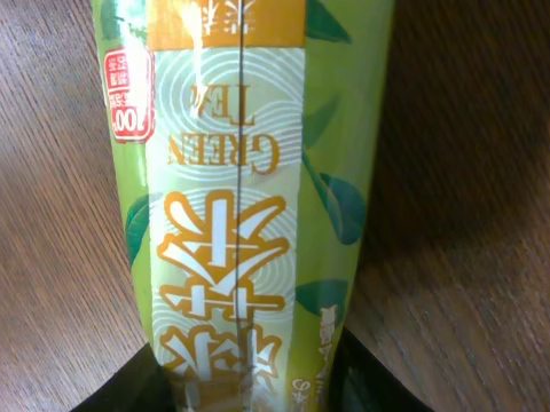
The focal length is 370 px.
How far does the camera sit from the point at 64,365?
14.5 cm

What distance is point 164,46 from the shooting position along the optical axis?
0.055m

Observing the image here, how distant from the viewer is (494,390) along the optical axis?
4.41 inches

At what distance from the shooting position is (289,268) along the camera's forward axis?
0.063 m

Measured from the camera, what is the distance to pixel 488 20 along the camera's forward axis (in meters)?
0.092

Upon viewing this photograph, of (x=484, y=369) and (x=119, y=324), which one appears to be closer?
(x=484, y=369)

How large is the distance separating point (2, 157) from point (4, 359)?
3.49 inches

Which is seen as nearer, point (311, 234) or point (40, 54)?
point (311, 234)

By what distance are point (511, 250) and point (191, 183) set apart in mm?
89

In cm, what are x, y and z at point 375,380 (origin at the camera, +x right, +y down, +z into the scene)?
(1.7, 3.0, 6.5)

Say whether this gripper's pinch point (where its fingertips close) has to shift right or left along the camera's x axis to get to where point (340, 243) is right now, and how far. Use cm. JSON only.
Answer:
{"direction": "right", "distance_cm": 1.8}

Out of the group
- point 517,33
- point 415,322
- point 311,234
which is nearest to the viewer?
point 311,234

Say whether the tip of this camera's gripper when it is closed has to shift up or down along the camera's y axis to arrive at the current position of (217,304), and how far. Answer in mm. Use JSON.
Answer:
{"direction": "up", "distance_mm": 17}

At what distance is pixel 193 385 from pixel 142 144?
1.78 inches

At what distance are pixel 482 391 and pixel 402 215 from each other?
0.192 feet

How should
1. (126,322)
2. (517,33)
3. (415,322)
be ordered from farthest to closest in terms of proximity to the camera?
(126,322), (415,322), (517,33)

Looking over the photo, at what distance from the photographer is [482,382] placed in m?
0.112

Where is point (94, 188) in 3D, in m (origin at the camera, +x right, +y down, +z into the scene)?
(-0.062, -0.006, 0.124)

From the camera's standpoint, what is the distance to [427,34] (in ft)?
0.314

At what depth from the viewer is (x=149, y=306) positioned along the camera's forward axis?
0.069 m

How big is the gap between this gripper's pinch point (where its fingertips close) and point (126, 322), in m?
0.063

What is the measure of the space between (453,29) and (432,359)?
92 mm

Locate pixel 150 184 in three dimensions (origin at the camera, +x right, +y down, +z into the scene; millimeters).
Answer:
(-21, -4, 62)

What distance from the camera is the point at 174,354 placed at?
0.068m

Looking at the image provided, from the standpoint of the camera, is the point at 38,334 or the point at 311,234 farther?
the point at 38,334

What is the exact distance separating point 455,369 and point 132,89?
11.5cm

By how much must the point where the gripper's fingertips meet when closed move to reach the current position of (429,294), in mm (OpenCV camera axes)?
(50, -9, 15)
